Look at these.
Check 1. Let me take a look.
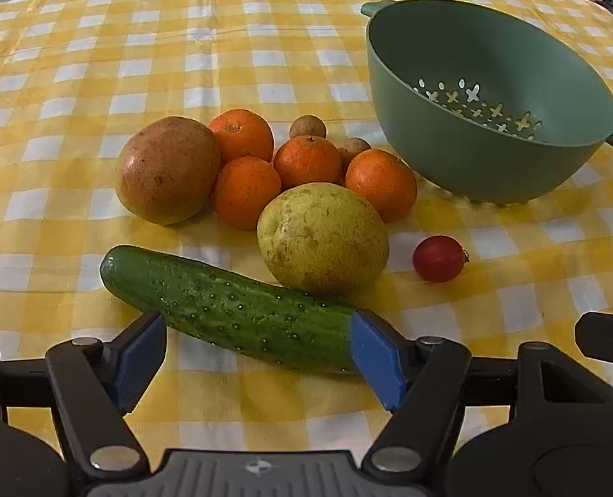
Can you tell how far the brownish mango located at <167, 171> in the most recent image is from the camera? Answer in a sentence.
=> The distance between the lens and the brownish mango located at <167, 171> in the most recent image is 0.251 m.
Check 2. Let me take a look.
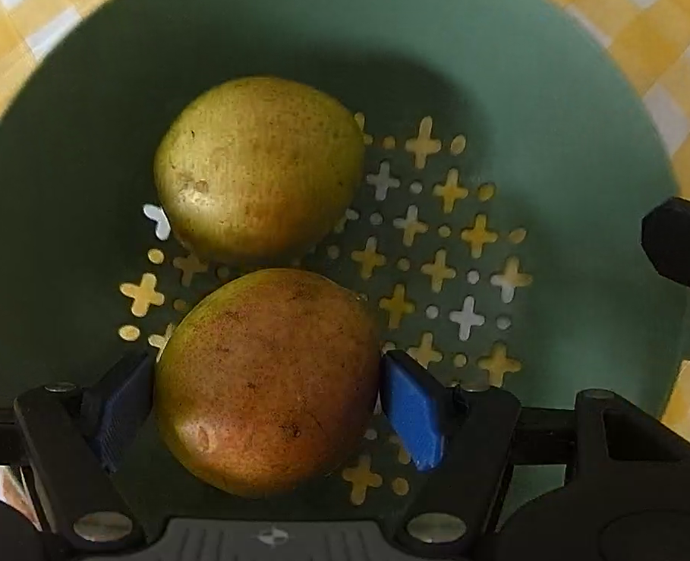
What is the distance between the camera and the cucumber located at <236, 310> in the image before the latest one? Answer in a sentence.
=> The estimated depth of the cucumber located at <236, 310> in the image before the latest one from the camera is 0.223 m.
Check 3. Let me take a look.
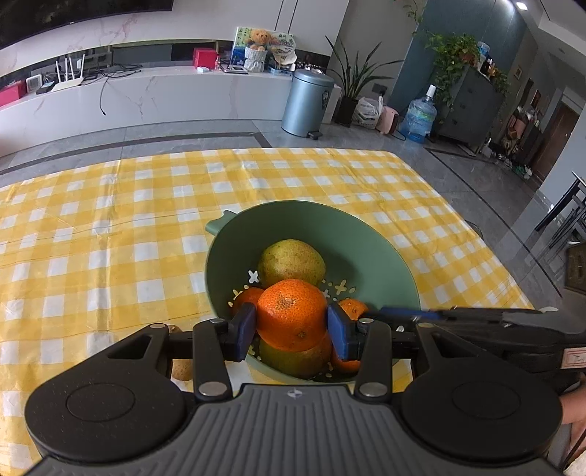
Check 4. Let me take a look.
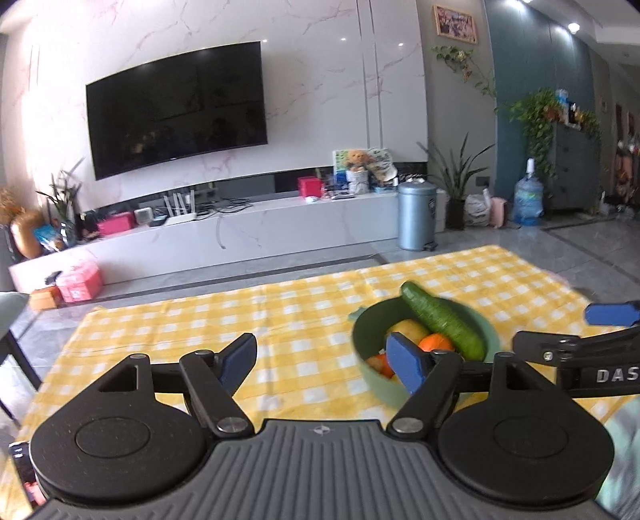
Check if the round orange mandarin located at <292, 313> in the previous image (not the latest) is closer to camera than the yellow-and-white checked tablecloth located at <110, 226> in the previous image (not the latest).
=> Yes
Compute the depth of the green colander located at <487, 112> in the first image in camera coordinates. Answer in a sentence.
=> Measured from the camera, the green colander located at <487, 112> in the first image is 0.396 m away.
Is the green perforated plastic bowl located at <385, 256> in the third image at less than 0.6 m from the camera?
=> Yes
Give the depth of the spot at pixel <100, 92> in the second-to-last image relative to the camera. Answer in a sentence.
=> Seen from the camera, the spot at pixel <100, 92> in the second-to-last image lies at a depth of 1.028 m.
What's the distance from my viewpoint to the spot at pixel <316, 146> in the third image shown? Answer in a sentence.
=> The range from the camera to the spot at pixel <316, 146> in the third image shown is 1.562 m.
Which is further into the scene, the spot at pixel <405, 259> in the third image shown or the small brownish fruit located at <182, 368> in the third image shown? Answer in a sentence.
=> Between the spot at pixel <405, 259> in the third image shown and the small brownish fruit located at <182, 368> in the third image shown, the one lying at greater depth is the spot at pixel <405, 259> in the third image shown.
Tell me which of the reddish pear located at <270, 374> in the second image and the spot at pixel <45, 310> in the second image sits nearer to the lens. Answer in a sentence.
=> Of the reddish pear located at <270, 374> in the second image and the spot at pixel <45, 310> in the second image, the lower depth value goes to the reddish pear located at <270, 374> in the second image.
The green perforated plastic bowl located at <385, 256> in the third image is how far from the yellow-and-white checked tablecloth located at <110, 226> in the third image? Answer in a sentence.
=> The 3D distance between the yellow-and-white checked tablecloth located at <110, 226> in the third image and the green perforated plastic bowl located at <385, 256> in the third image comes to 0.345 m.
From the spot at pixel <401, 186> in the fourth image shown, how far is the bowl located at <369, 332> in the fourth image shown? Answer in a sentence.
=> The distance separating the spot at pixel <401, 186> in the fourth image shown and the bowl located at <369, 332> in the fourth image shown is roughly 1.507 m.
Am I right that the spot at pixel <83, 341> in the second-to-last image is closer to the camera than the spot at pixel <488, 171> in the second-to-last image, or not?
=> Yes
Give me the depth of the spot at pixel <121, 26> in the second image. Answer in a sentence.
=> Seen from the camera, the spot at pixel <121, 26> in the second image lies at a depth of 0.150 m.
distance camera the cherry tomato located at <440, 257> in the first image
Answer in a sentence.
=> Along the camera's viewing axis, the cherry tomato located at <440, 257> in the first image is 0.272 m out.
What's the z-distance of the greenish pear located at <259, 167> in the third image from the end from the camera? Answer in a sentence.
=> From where the picture was taken, the greenish pear located at <259, 167> in the third image from the end is about 0.155 m away.
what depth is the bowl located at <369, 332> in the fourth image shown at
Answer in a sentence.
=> Along the camera's viewing axis, the bowl located at <369, 332> in the fourth image shown is 0.406 m out.
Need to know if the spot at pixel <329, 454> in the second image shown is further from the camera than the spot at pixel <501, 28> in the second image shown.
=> No
